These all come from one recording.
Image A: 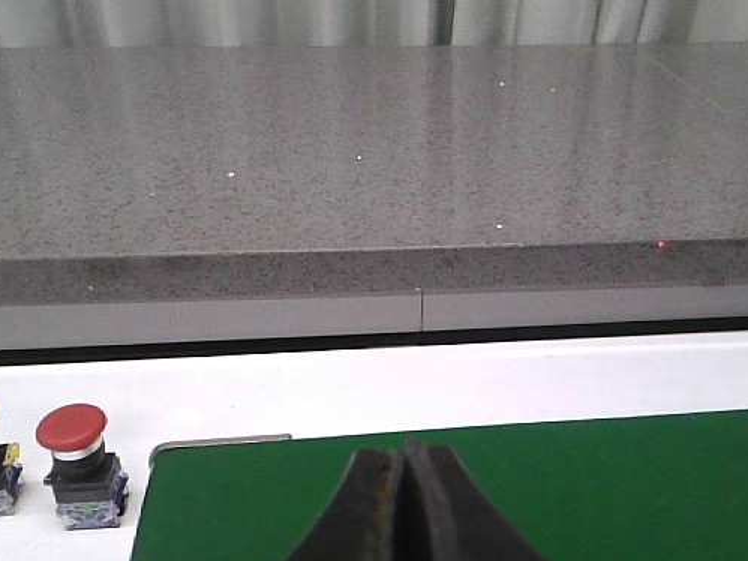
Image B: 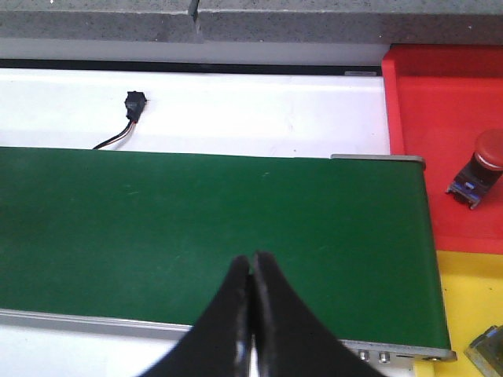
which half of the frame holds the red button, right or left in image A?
left
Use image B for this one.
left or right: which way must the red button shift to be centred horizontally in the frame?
left
